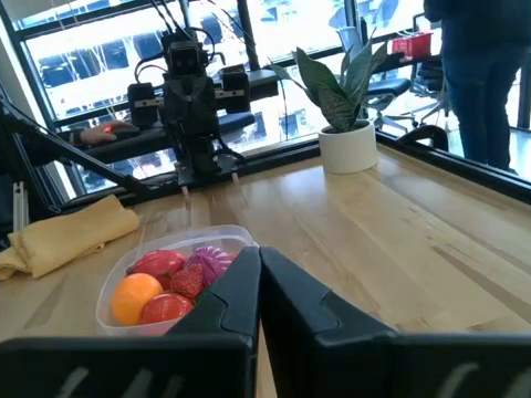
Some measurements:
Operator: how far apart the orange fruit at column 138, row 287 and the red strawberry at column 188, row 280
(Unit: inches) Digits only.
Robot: 2.0
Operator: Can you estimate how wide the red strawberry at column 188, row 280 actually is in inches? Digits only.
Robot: 1.3
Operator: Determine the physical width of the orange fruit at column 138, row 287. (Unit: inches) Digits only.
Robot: 2.1
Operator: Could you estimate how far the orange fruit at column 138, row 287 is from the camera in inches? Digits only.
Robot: 14.2
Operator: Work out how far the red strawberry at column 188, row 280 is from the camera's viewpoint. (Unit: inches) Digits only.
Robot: 14.2
